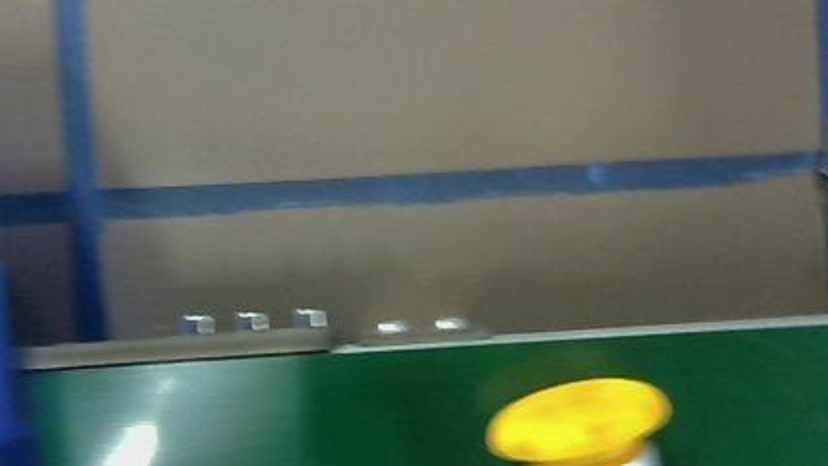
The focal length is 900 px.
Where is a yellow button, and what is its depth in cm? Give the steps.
Pixel: (578, 428)
Edges: (487, 445), (670, 412)
Apparent span = √((670 - 487)² + (445 - 412)²) = 186 px
Actual span ≈ 4.6 cm
Depth = focal length × actual span / apparent span = 900 × 4.6 / 186 = 22.3 cm
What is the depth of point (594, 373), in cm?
22.4
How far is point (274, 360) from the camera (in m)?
0.22
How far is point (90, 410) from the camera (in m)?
0.22
